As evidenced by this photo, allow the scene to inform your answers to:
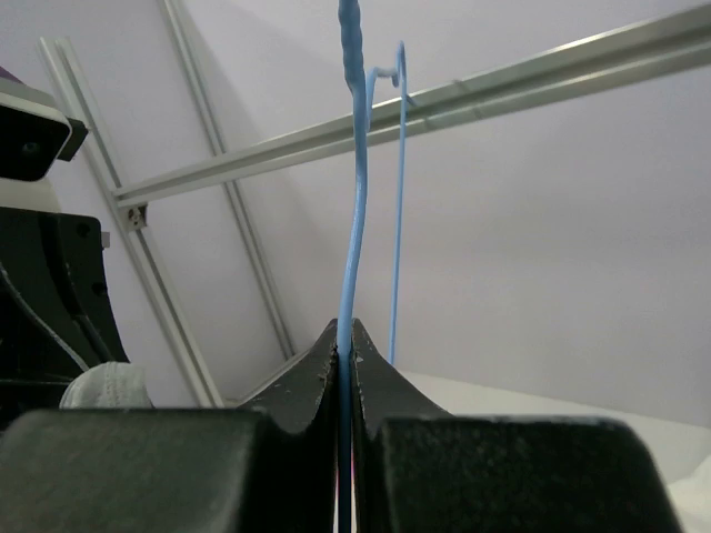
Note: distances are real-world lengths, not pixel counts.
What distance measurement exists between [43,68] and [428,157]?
23.65 inches

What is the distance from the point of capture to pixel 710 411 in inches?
22.61

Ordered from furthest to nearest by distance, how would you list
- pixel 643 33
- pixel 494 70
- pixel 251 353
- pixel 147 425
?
pixel 251 353, pixel 494 70, pixel 643 33, pixel 147 425

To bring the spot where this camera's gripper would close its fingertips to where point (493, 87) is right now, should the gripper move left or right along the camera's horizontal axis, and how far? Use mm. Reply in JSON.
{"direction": "right", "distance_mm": 92}

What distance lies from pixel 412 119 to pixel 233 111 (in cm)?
64.9

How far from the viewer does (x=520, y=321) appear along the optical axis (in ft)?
2.273

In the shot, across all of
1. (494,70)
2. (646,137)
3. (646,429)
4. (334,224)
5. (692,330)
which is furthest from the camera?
(334,224)

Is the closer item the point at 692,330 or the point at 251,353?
the point at 692,330

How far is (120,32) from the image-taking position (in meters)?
0.758

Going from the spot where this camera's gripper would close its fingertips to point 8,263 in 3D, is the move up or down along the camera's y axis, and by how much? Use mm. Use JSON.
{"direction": "up", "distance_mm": 23}

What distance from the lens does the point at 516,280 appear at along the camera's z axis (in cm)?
66.6

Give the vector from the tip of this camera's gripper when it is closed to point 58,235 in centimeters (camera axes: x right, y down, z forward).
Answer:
(-13.8, -3.6, 5.6)

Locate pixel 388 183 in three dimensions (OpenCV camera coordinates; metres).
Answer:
(0.055, -0.146, 0.734)

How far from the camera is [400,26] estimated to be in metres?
0.609

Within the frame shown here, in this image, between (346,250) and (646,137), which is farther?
(346,250)

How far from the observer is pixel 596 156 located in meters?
0.532

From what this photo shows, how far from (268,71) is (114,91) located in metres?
0.268

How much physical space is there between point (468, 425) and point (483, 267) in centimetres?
68.5

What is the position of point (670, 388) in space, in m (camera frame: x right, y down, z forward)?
(0.434, 0.162, 0.592)

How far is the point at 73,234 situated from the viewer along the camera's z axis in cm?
21.1

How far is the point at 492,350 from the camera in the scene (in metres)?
0.747

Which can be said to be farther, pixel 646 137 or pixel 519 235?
pixel 519 235

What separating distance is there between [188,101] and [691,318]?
920 mm

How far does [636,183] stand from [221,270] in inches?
31.11

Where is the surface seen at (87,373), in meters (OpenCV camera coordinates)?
(-0.107, 0.041, 0.172)

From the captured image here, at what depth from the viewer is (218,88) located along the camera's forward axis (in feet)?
2.839

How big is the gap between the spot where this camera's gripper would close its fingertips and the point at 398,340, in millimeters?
745
